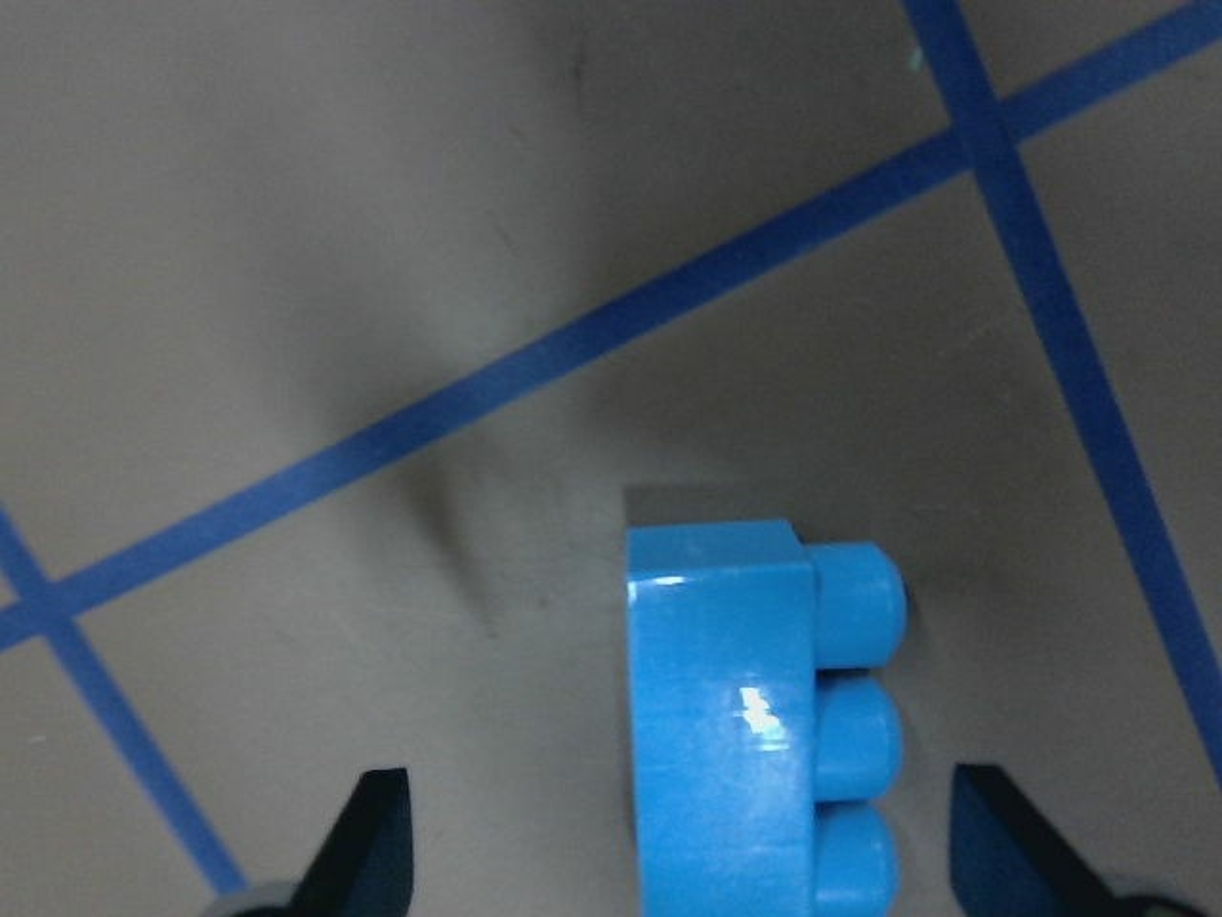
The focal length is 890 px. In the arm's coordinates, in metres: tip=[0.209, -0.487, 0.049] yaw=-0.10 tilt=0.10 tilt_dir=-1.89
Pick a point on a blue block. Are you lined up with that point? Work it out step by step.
Blue block: pixel (739, 610)
Going straight down, the gripper lands at: (679, 722)
Offset right in the image ≈ 0.012 m
Offset up in the image ≈ 0.023 m
Image right, in the arm's axes = (cos(yaw), sin(yaw)) = (cos(-0.10), sin(-0.10)) = (0.995, -0.100)
Image up, in the arm's axes = (-sin(yaw), cos(yaw)) = (0.100, 0.995)
Move = offset right × image right + offset up × image up = 0.012 × (0.995, -0.100) + 0.023 × (0.100, 0.995) = (0.014, 0.022) m
Goal = tip + move = (0.209, -0.487) + (0.014, 0.022) = (0.223, -0.465) m
Length of the move = √(0.014² + 0.022²) = 0.026 m
Lined up (within 0.02 m)? 0.026 ≥ 0.02, so no
